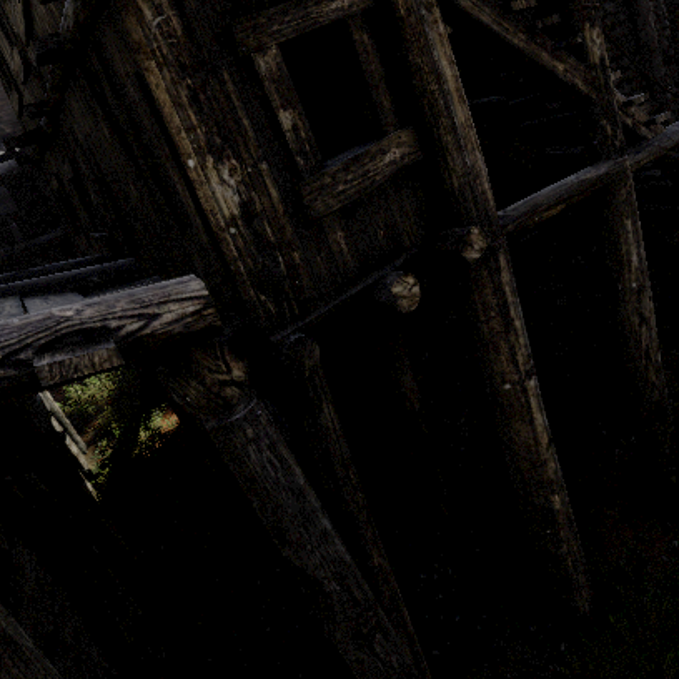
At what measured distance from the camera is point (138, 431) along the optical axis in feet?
41.4

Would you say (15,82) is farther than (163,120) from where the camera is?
Yes

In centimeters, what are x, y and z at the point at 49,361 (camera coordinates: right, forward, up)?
(-152, 292, -12)

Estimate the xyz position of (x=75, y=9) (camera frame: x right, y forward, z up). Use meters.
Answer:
(-1.96, 4.05, 2.48)

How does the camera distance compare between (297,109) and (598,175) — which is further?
(598,175)

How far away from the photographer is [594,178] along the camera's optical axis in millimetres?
5764

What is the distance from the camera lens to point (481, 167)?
492cm

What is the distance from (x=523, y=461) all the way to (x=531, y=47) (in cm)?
435

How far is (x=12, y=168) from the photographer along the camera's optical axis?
16.6 m

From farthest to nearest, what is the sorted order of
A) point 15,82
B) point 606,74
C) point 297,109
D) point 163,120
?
1. point 15,82
2. point 606,74
3. point 297,109
4. point 163,120

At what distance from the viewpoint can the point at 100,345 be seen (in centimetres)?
310

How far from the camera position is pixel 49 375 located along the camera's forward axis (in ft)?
9.53

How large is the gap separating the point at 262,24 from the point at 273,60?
9.9 inches

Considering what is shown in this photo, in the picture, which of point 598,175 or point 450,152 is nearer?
point 450,152

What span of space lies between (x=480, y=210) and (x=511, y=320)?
1170mm

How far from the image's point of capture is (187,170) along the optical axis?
12.9 feet

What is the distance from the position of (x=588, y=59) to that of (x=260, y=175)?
410 centimetres

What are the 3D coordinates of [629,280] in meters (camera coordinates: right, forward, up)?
(3.65, 6.42, 0.74)

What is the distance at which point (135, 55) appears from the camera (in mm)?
3727

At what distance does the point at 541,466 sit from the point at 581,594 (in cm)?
186

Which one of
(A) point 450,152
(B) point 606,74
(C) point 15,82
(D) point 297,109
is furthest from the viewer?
(C) point 15,82

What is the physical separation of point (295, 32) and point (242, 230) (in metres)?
1.60

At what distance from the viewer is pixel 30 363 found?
10.0 ft
